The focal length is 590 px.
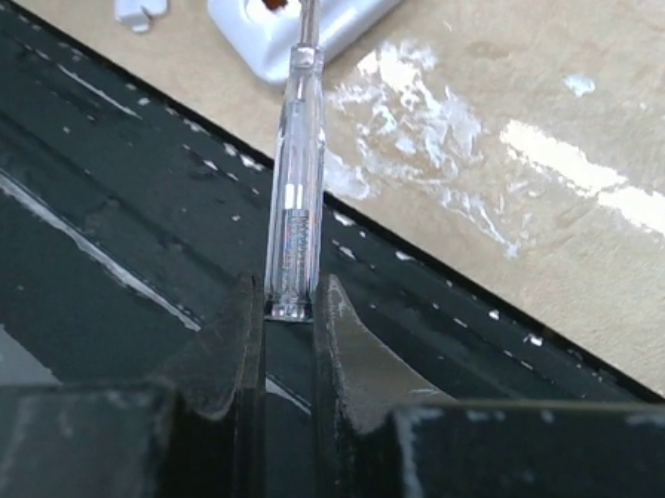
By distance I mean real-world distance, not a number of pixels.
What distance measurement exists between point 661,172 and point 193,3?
0.574ft

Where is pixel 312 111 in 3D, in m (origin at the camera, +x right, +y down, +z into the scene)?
(-0.005, -0.033, 0.140)

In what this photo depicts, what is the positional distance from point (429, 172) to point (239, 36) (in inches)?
3.13

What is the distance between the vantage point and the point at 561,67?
18.8 centimetres

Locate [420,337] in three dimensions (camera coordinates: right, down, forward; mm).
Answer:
(28, 28, 190)

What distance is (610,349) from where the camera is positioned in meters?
0.18

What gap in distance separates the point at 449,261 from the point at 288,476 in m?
0.09

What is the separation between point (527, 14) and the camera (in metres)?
0.19

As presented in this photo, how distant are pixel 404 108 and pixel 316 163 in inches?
2.85

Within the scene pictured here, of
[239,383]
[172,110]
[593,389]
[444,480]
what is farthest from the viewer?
[172,110]

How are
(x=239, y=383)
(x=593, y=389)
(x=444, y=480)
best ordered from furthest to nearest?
1. (x=593, y=389)
2. (x=239, y=383)
3. (x=444, y=480)

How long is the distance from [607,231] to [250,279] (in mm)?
113

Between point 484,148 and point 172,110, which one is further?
point 172,110

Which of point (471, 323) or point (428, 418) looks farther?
point (471, 323)

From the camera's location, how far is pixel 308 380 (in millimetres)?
195

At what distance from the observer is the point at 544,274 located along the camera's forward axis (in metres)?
0.19

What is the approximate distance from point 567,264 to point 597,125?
45 mm

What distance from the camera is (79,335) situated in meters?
0.21

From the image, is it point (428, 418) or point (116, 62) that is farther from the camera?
point (116, 62)

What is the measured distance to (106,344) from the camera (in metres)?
0.21

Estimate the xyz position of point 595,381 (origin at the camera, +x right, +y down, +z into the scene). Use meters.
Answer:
(0.077, 0.039, 0.179)

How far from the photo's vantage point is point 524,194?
189 mm

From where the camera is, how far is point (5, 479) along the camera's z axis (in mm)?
31
